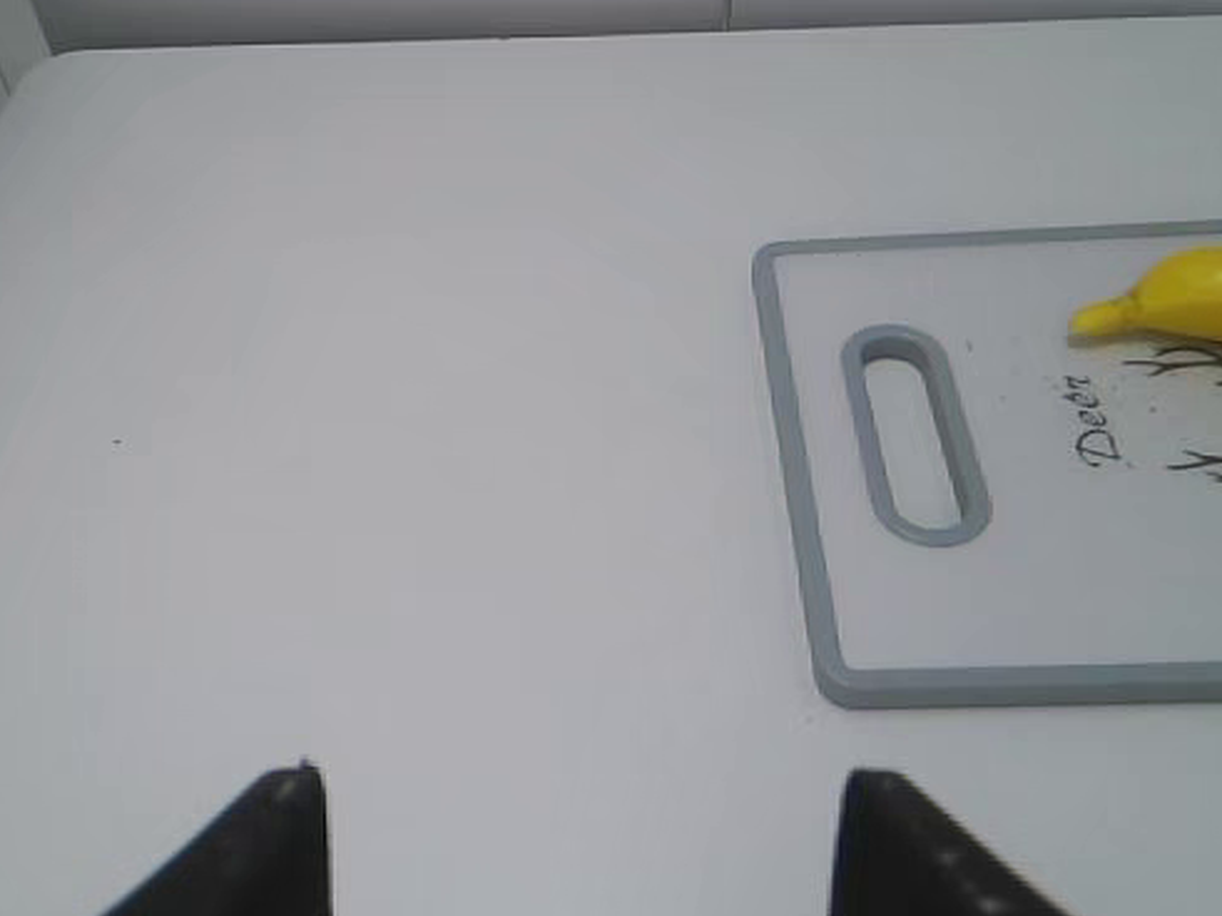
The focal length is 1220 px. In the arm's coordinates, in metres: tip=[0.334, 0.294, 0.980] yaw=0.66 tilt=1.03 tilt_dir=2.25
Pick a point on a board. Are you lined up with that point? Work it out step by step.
Board: pixel (830, 476)
Spot straight below the gripper: below the picture
Offset right in the picture ≈ 0.088 m
Offset up in the picture ≈ 0.242 m
Picture right, in the arm's axes = (cos(yaw), sin(yaw)) = (cos(0.66), sin(0.66)) = (0.790, 0.613)
Picture up, in the arm's axes = (-sin(yaw), cos(yaw)) = (-0.613, 0.790)
Move = offset right × picture right + offset up × picture up = 0.088 × (0.790, 0.613) + 0.242 × (-0.613, 0.790) = (-0.079, 0.245) m
Target = tip + move = (0.334, 0.294) + (-0.079, 0.245) = (0.255, 0.539) m
Length of the move = √((-0.079)² + 0.245²) = 0.257 m
Lined up (within 0.02 m)? 0.257 ≥ 0.02, so no
